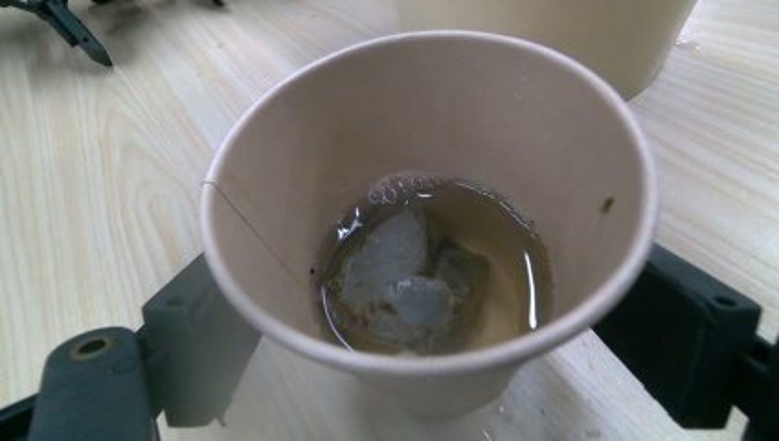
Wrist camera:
Grasp planning: width of the soggy teabag @ column 405, row 278?
a. 0.005m
b. 0.009m
c. 0.018m
d. 0.034m
d
Let me know the depth of the cup @ column 471, row 105.
a. 0.034m
b. 0.139m
c. 0.087m
d. 0.054m
c
How far is it from the cup @ column 471, row 105 over to the soggy teabag @ column 405, row 278?
a. 0.016m
b. 0.010m
c. 0.026m
d. 0.040m
d
